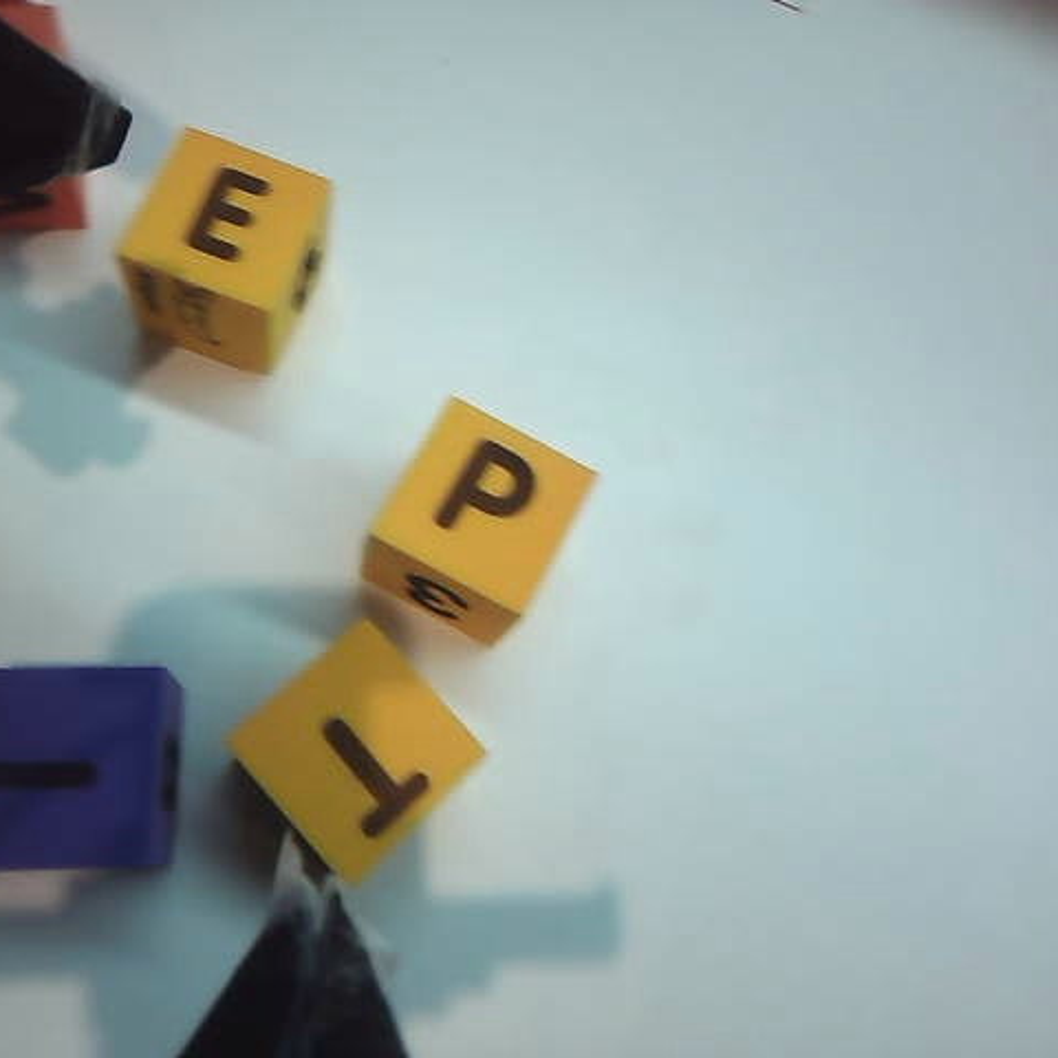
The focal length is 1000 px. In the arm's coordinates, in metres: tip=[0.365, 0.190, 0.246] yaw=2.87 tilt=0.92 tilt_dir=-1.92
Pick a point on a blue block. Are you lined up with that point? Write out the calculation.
Blue block: pixel (67, 754)
Going straight down, the gripper lands at: (310, 908)
Error right in the picture ≈ -0.064 m
Error up in the picture ≈ 0.035 m
Picture right, in the arm's axes = (cos(yaw), sin(yaw)) = (cos(2.87), sin(2.87)) = (-0.963, 0.268)
Picture up, in the arm's axes = (-sin(yaw), cos(yaw)) = (-0.268, -0.963)
Move = error right × picture right + error up × picture up = -0.064 × (-0.963, 0.268) + 0.035 × (-0.268, -0.963) = (0.052, -0.051) m
Goal = tip + move = (0.365, 0.190) + (0.052, -0.051) = (0.417, 0.139) m
Distance to move = √(0.052² + (-0.051)²) = 0.073 m
Lined up (within 0.02 m)? 0.073 ≥ 0.02, so no
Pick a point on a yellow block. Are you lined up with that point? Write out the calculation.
Yellow block: pixel (355, 748)
Going straight down, the gripper lands at: (310, 908)
Error right in the picture ≈ 0.010 m
Error up in the picture ≈ 0.040 m
Picture right, in the arm's axes = (cos(yaw), sin(yaw)) = (cos(2.87), sin(2.87)) = (-0.963, 0.268)
Picture up, in the arm's axes = (-sin(yaw), cos(yaw)) = (-0.268, -0.963)
Move = error right × picture right + error up × picture up = 0.010 × (-0.963, 0.268) + 0.040 × (-0.268, -0.963) = (-0.020, -0.036) m
Goal = tip + move = (0.365, 0.190) + (-0.020, -0.036) = (0.345, 0.154) m
Distance to move = √((-0.020)² + (-0.036)²) = 0.041 m
Lined up (within 0.02 m)? 0.041 ≥ 0.02, so no
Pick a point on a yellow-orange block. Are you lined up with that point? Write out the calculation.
Yellow-orange block: pixel (468, 534)
Going straight down, the gripper lands at: (310, 908)
Error right in the picture ≈ 0.039 m
Error up in the picture ≈ 0.100 m
Picture right, in the arm's axes = (cos(yaw), sin(yaw)) = (cos(2.87), sin(2.87)) = (-0.963, 0.268)
Picture up, in the arm's axes = (-sin(yaw), cos(yaw)) = (-0.268, -0.963)
Move = error right × picture right + error up × picture up = 0.039 × (-0.963, 0.268) + 0.100 × (-0.268, -0.963) = (-0.064, -0.086) m
Goal = tip + move = (0.365, 0.190) + (-0.064, -0.086) = (0.301, 0.104) m
Distance to move = √((-0.064)² + (-0.086)²) = 0.107 m
Lined up (within 0.02 m)? 0.107 ≥ 0.02, so no
